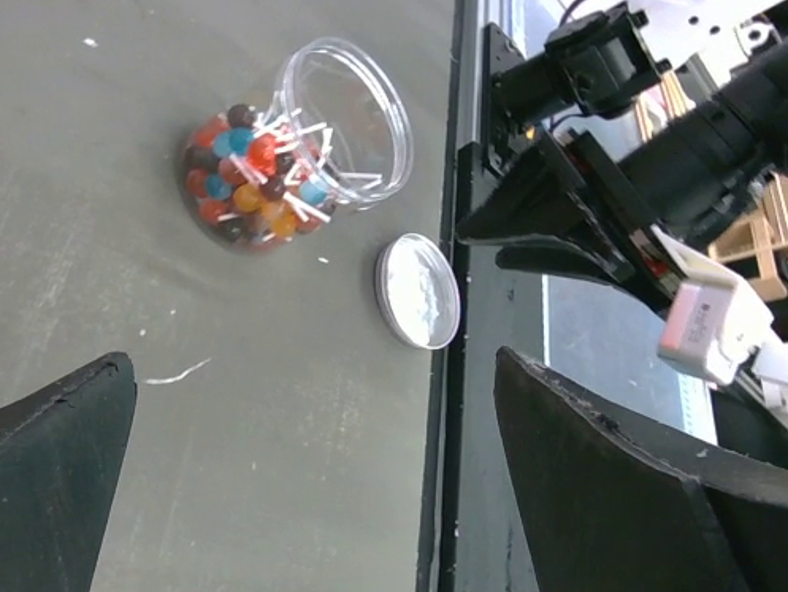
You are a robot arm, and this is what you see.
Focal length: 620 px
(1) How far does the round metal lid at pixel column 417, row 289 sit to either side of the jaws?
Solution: 8.0 cm to the right
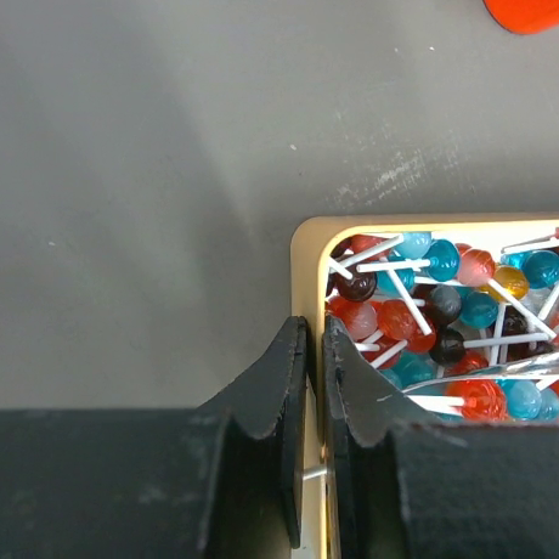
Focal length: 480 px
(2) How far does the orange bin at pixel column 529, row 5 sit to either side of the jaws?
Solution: 7.5 cm to the right
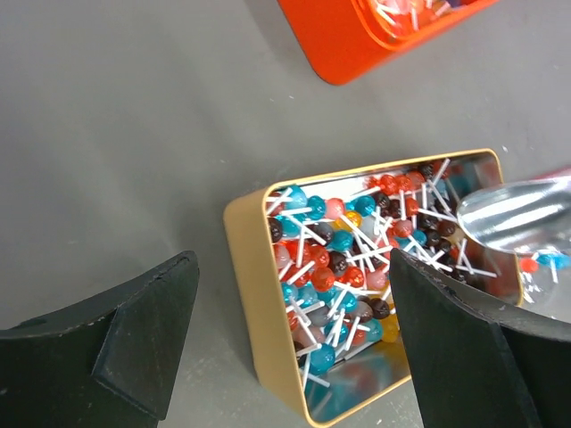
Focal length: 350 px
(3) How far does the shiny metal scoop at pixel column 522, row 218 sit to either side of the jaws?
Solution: 13.6 cm to the right
